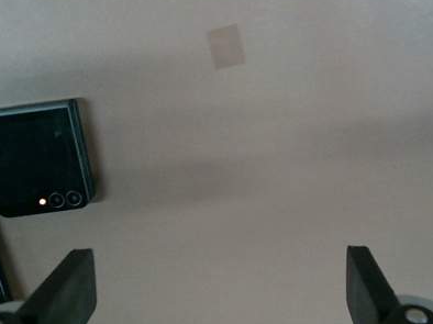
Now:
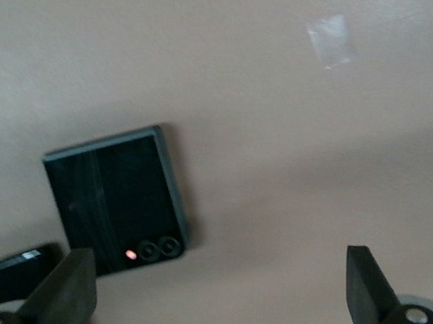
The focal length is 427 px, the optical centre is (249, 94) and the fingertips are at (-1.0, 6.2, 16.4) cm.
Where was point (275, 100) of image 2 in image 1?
[174, 89]
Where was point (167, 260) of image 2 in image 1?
[72, 209]
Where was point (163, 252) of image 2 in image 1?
[69, 202]
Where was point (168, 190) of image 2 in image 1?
[77, 154]
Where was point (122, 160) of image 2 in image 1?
[39, 126]
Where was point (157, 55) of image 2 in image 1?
[77, 41]
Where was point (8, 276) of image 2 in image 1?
out of view
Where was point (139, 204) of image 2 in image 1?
[51, 162]
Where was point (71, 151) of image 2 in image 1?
out of view
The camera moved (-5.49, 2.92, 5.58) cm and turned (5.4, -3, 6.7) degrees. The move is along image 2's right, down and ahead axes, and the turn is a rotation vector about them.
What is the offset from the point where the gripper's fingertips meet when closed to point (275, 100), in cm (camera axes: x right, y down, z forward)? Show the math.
Same point in image 1: (174, 89)
Lens distortion: small
Corrected for the turn = (174, 89) rotated by (-5.4, 3, -6.7) degrees = (199, 137)
Parallax in x = 199 - 275 = -76 px
Pixels from centre = 199 - 249 = -50 px
Depth = (focal length * move right - pixels from centre * move ahead) / parallax = (427 * (-5.49) - (-50) * 5.58) / (-76) = (-2344.23 - (-279)) / (-76) = -2065.23 / (-76) = 27.2 cm
Right of the camera = (x - centre x) * depth / focal length = (275 - 249) * 27.2 / 427 = 1.7 cm
Down from the camera = (y - centre y) * depth / focal length = (100 - 94) * 27.2 / 427 = 0.4 cm
Offset = (right, down, depth) - fingertips = (1.7, 0.4, 27.2) - (-1.0, 6.2, 16.4) = (2.7, -5.8, 10.8) cm
Would the fingertips close on that exact spot? no
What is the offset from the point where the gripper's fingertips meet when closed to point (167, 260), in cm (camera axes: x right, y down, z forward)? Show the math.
Same point in image 1: (72, 209)
Lens distortion: small
Corrected for the turn = (72, 209) rotated by (-5.4, 3, -6.7) degrees = (109, 270)
Parallax in x = 109 - 167 = -58 px
Pixels from centre = 109 - 249 = -140 px
Depth = (focal length * move right - pixels from centre * move ahead) / parallax = (427 * (-5.49) - (-140) * 5.58) / (-58) = (-2344.23 - (-781.2)) / (-58) = -1563.03 / (-58) = 26.9 cm
Right of the camera = (x - centre x) * depth / focal length = (167 - 249) * 26.9 / 427 = -5.2 cm
Down from the camera = (y - centre y) * depth / focal length = (260 - 94) * 26.9 / 427 = 10.5 cm
Offset = (right, down, depth) - fingertips = (-5.2, 10.5, 26.9) - (-1.0, 6.2, 16.4) = (-4.2, 4.3, 10.5) cm
Would the fingertips close on that exact spot? no
